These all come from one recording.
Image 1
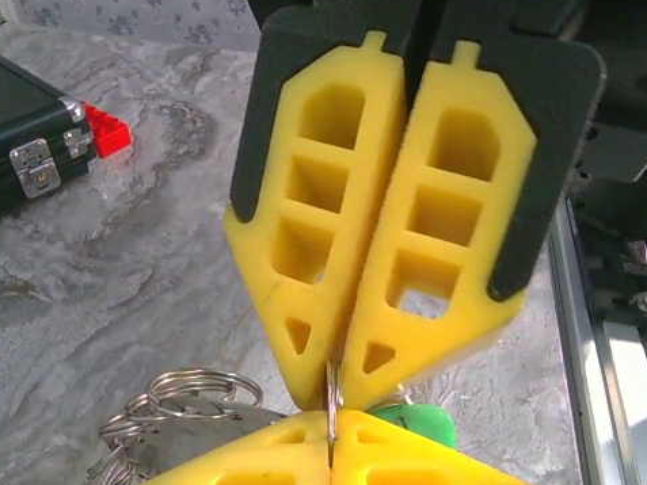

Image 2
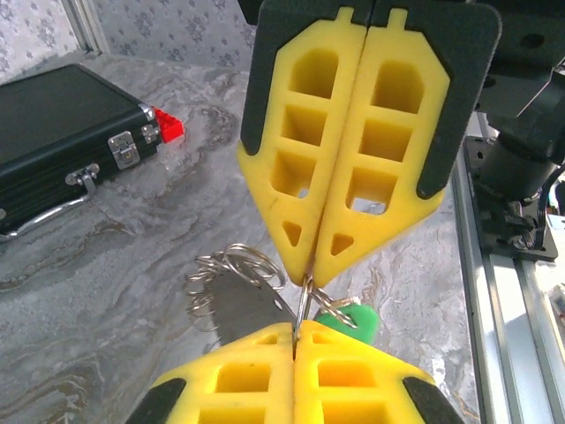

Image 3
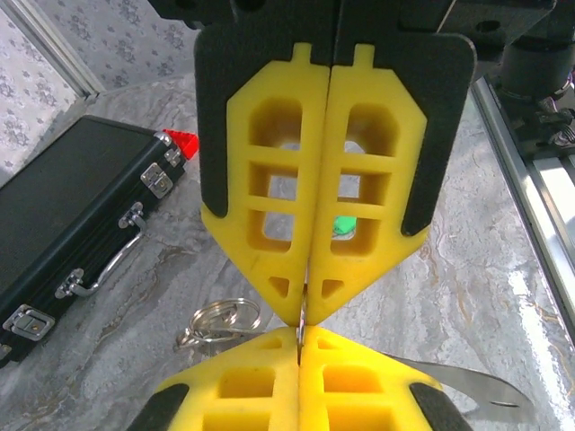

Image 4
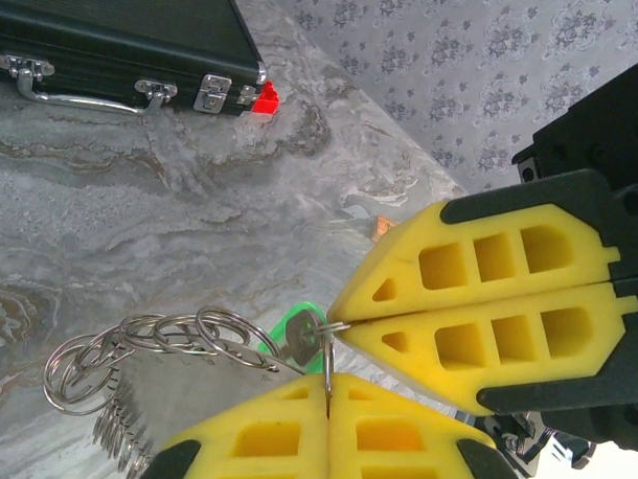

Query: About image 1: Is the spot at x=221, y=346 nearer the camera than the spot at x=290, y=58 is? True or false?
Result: False.
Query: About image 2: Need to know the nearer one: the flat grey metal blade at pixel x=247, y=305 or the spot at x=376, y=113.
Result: The spot at x=376, y=113 is in front.
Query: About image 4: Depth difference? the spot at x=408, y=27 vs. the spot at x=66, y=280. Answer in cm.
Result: 38.0 centimetres more distance.
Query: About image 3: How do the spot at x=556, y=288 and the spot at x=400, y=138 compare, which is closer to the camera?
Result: the spot at x=400, y=138
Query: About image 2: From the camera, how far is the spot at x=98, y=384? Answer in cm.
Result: It's 25.3 centimetres away.
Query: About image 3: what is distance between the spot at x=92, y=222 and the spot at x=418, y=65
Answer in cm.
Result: approx 39.1 centimetres
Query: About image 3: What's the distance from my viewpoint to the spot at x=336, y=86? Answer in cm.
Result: I'd say 6.7 centimetres.
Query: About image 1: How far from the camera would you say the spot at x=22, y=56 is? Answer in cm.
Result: Depth: 59.7 centimetres.
